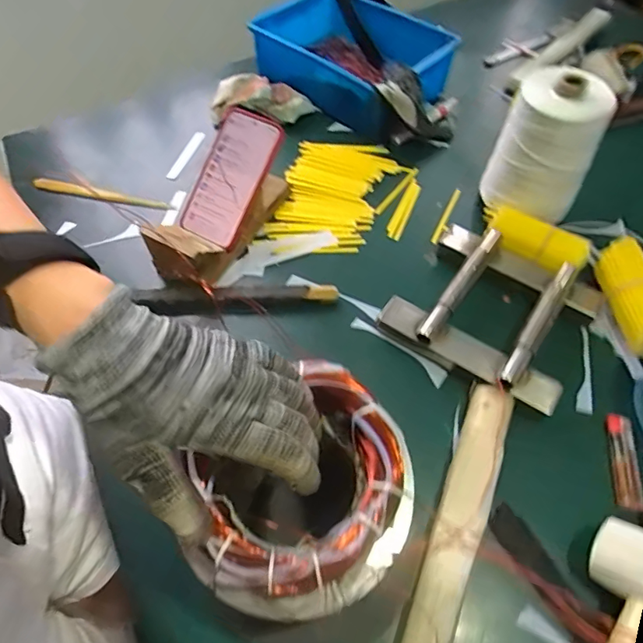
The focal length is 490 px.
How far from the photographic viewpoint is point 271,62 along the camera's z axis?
0.76 m

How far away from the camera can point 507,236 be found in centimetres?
60.7

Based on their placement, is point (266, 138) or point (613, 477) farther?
point (266, 138)

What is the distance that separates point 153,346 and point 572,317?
47.0 cm

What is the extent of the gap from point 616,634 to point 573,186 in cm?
44.5

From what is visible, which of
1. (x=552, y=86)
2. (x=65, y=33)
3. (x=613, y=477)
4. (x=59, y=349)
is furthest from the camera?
(x=65, y=33)

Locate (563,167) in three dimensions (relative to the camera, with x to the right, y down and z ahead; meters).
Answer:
(0.274, -0.174, 0.555)

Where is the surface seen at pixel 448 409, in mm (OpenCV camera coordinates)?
(132, 91, 511)

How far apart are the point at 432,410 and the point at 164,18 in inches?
56.82

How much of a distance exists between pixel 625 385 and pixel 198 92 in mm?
1326

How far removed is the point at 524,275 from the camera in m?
0.56

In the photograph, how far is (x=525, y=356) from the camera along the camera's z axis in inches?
19.52

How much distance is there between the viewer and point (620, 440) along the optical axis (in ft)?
1.55

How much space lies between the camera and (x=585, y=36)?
35.64 inches

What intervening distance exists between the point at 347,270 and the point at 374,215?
0.10m

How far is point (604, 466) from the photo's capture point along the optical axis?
0.47 meters

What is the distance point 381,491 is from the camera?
281 millimetres

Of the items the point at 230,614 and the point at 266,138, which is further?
the point at 266,138

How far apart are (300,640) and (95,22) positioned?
1.86m

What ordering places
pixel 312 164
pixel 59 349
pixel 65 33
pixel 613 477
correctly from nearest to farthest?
pixel 59 349, pixel 613 477, pixel 312 164, pixel 65 33

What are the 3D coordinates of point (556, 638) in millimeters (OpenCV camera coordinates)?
(189, 254, 393)

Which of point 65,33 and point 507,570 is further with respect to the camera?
point 65,33

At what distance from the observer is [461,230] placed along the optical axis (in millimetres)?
607
